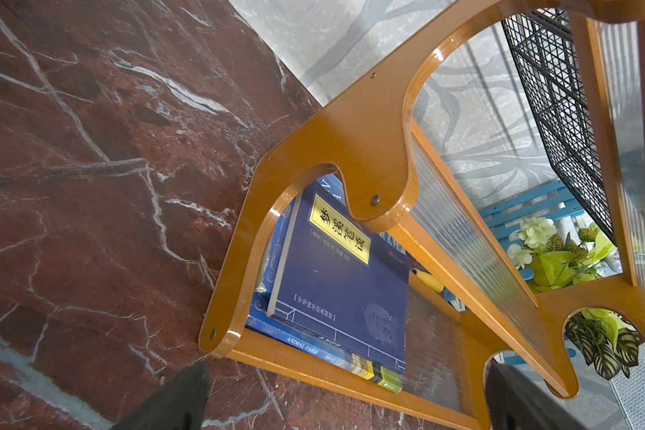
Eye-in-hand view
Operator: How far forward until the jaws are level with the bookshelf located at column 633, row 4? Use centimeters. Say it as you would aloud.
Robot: seven centimetres
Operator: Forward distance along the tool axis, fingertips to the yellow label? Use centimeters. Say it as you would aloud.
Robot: twenty centimetres
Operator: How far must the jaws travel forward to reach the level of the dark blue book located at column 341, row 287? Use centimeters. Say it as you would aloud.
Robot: sixteen centimetres
